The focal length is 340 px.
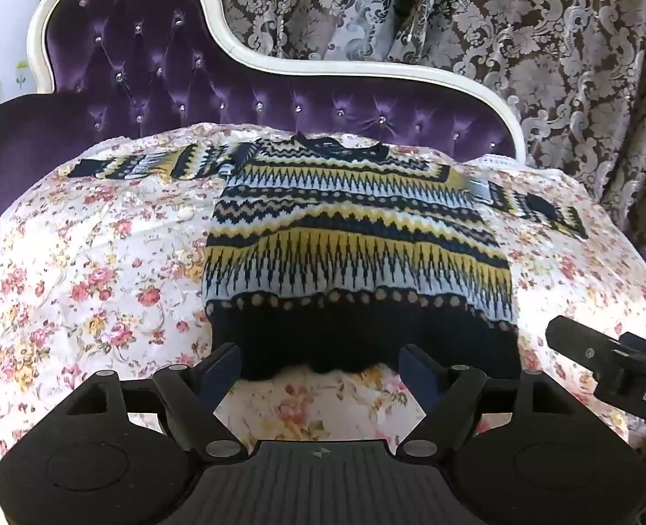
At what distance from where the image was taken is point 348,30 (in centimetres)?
60.2

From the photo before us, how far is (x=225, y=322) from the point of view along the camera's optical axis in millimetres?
260

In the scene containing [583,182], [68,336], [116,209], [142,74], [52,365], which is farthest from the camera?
[583,182]

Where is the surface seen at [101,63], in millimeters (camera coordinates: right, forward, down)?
(-490, 521, -450)

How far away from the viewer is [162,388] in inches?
3.21

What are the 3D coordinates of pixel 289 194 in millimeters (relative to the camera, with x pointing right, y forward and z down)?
(-44, 433, -89)

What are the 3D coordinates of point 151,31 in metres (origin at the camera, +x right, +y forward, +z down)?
(-0.381, 0.543, -0.524)

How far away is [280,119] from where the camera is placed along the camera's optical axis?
711 mm

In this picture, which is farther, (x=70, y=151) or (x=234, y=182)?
(x=70, y=151)

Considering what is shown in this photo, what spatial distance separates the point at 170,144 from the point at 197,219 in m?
0.30

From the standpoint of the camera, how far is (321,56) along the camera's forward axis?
0.67 metres

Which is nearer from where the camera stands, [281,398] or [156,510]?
[156,510]

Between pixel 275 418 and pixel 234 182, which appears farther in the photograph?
pixel 234 182

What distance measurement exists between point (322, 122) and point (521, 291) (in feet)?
1.79

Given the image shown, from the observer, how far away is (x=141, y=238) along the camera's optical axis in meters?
0.34

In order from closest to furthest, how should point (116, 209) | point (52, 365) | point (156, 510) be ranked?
1. point (156, 510)
2. point (52, 365)
3. point (116, 209)

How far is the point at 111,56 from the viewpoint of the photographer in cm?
52.8

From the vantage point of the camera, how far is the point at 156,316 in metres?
0.27

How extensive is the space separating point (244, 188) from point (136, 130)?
0.46m

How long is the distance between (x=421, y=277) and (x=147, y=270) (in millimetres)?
279

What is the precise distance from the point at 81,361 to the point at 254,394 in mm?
150

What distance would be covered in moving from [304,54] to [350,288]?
63.6 cm

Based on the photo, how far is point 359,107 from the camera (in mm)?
679
